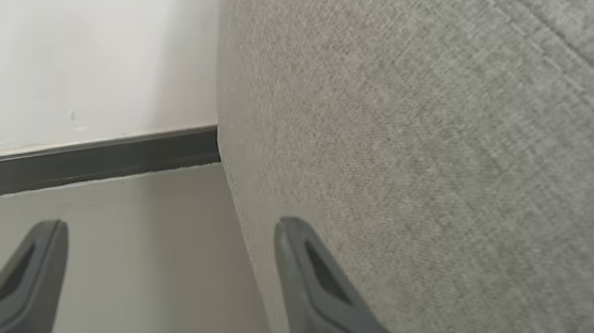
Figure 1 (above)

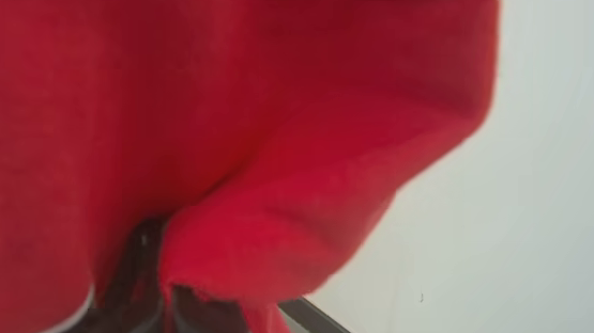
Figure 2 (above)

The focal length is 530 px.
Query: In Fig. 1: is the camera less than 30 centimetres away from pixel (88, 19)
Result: No
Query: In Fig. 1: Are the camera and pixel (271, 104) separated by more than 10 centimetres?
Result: Yes
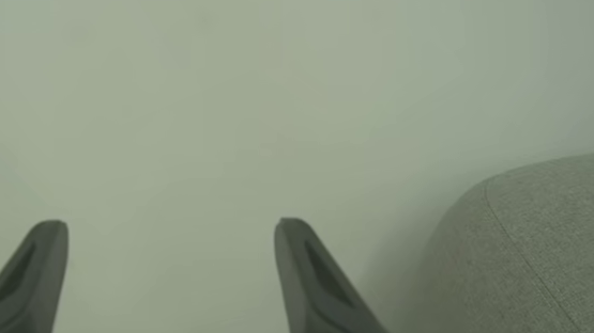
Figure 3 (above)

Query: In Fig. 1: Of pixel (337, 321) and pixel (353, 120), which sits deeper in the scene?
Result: Pixel (353, 120)
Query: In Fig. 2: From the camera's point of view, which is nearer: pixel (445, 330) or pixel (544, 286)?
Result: Pixel (544, 286)
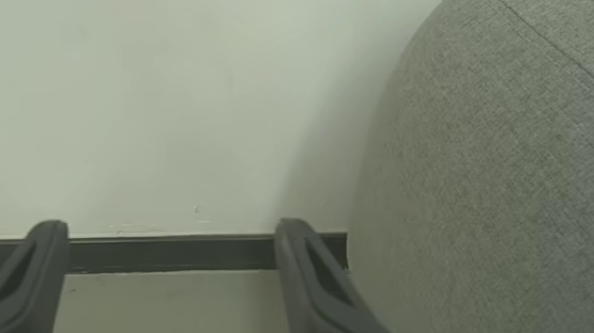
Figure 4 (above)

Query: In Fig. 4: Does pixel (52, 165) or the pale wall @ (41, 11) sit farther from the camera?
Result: Pixel (52, 165)
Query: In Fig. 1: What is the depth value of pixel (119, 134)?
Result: 48.8 centimetres
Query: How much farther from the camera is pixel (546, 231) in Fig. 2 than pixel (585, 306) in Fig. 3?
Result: 15.9 centimetres
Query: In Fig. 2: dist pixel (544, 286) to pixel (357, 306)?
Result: 25.5 centimetres
